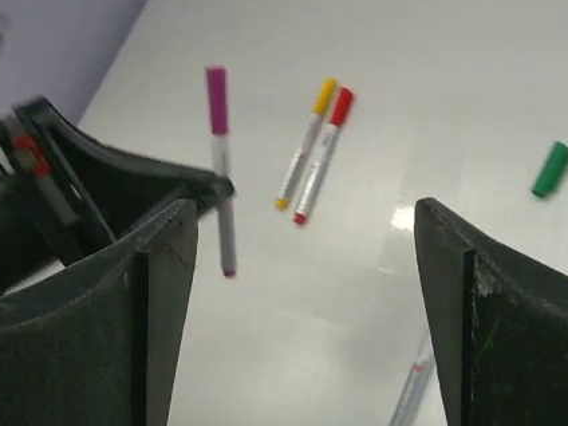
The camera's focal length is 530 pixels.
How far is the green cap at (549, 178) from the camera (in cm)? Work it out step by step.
Actual size ~ 4.0 cm
Opposite edges: (540, 196), (565, 147)
Size in the image = sqrt((565 - 540)**2 + (196 - 147)**2) = 55 px
Distance from the camera = focal length * actual size / size in the image = 530 * 4.0 / 55 = 38.5 cm
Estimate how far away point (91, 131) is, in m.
0.736
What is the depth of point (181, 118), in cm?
64.1
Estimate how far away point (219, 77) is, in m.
0.314
